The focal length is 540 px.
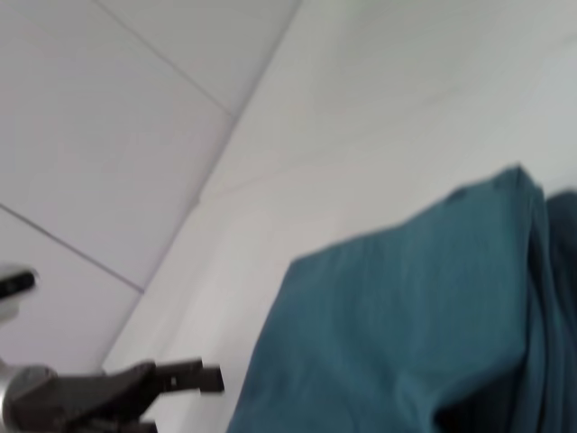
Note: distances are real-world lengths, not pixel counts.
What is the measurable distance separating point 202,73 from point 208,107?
66mm

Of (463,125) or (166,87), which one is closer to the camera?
(463,125)

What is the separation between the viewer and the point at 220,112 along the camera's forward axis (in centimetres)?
107.4

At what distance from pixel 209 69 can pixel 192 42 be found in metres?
0.056

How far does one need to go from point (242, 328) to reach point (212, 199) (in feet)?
1.273

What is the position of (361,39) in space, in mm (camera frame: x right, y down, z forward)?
(97, -258, 788)

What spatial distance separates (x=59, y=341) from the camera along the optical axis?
0.866m

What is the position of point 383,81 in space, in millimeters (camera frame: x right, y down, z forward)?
(106, -162, 646)

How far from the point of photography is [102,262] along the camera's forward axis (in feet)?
2.999

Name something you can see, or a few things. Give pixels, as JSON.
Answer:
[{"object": "shirt", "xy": [406, 326]}]

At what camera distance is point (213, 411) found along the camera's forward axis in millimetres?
527

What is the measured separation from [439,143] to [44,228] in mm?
652

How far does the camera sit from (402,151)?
1.722 feet

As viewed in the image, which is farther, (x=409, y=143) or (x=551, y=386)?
(x=409, y=143)

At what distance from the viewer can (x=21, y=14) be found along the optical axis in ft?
2.849

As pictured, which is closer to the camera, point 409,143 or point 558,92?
point 558,92

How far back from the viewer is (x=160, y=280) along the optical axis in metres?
0.905

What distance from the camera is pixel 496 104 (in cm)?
45.0
